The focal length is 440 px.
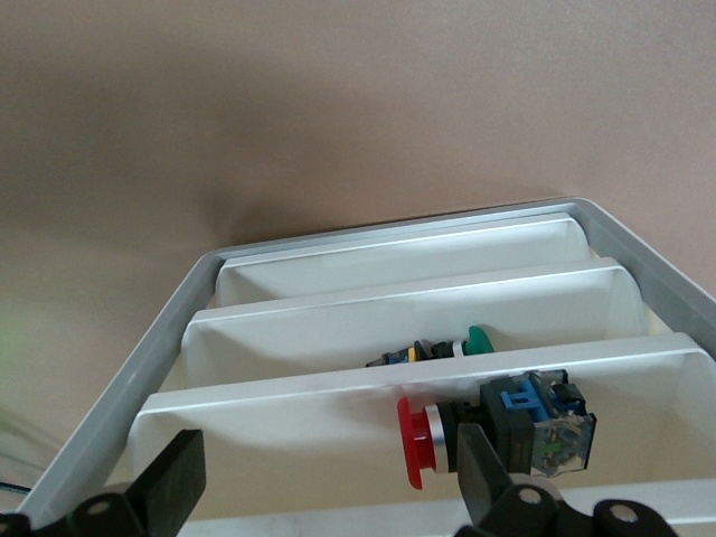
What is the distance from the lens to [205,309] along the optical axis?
0.294 metres

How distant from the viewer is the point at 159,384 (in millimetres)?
227

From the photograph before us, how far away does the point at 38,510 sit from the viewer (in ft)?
0.524

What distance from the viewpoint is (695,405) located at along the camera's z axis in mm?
174

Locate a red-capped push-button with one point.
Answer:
(492, 431)

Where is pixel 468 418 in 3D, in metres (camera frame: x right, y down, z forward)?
(0.045, 0.062, 0.183)

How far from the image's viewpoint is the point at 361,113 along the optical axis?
283mm

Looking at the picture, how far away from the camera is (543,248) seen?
0.296m

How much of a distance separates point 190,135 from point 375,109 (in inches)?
5.00

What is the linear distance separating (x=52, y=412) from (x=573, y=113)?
551 millimetres

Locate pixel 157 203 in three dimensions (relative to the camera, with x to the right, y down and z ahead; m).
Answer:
(-0.153, -0.053, 0.322)

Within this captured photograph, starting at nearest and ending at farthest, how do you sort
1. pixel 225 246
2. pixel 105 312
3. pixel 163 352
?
pixel 163 352 → pixel 225 246 → pixel 105 312

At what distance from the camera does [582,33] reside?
253 mm

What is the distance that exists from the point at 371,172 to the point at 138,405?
7.92 inches

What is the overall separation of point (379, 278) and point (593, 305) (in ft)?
0.454

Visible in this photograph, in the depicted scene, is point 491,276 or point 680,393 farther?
point 491,276

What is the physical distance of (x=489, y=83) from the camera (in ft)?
0.885

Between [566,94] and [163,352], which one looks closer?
[163,352]
